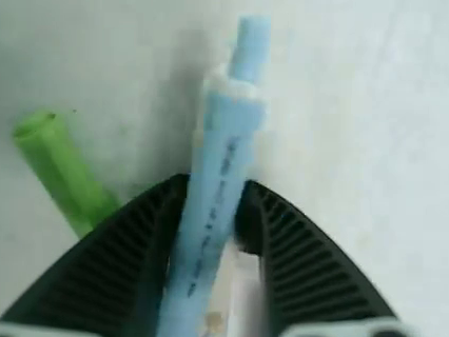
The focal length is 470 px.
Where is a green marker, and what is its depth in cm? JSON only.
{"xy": [57, 167], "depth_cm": 12.3}
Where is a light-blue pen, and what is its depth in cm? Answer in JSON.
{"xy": [231, 121], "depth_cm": 10.8}
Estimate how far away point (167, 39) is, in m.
0.12
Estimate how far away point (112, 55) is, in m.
0.12
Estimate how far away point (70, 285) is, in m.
0.09
